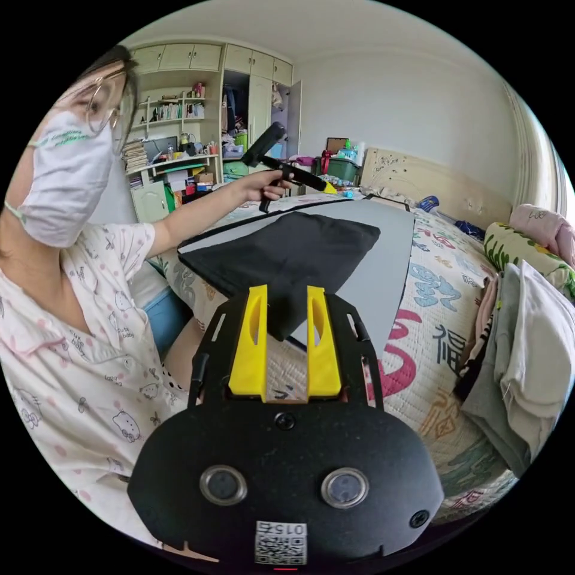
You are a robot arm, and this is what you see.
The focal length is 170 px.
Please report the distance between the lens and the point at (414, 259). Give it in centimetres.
38 cm
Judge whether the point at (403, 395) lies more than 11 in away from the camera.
no
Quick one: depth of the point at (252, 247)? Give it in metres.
0.30 m
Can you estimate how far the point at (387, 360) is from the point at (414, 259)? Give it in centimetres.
35 cm
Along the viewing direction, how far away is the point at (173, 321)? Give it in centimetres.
58 cm
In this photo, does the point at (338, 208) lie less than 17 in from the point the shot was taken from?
no
